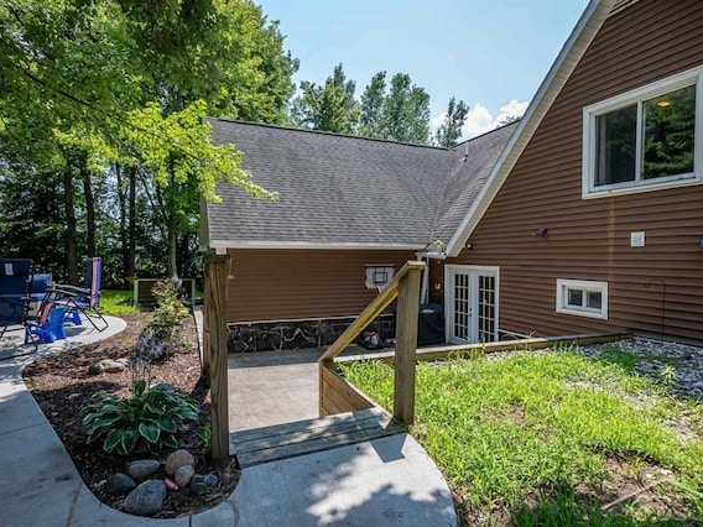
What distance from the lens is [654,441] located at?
2.63 metres

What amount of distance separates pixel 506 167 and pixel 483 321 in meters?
3.19

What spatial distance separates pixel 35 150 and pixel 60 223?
1510 centimetres

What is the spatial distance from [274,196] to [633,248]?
18.3ft

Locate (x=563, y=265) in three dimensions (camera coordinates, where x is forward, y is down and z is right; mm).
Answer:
(7014, 30, 3547)

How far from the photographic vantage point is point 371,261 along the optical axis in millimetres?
10363

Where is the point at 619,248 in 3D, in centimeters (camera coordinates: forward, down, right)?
(616, -23, 393)

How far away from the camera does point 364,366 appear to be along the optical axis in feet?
14.4

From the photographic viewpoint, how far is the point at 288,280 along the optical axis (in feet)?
31.3

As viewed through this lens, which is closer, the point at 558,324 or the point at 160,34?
the point at 160,34

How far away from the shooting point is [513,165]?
7.87 meters

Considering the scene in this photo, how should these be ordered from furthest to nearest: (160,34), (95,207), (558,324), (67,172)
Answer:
(95,207) → (67,172) → (558,324) → (160,34)

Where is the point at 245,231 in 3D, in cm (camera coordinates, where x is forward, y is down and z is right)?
(860, -65, -218)

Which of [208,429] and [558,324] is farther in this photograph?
[558,324]

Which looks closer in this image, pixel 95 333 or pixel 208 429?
pixel 208 429

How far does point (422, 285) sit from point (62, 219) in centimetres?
1890

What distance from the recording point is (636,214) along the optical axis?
592cm

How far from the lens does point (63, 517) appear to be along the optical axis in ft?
6.84

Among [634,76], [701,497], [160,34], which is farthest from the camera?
[634,76]

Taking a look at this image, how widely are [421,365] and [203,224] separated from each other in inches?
346

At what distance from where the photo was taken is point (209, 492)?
230 centimetres

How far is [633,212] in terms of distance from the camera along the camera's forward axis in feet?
19.6

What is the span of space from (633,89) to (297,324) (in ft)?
24.7
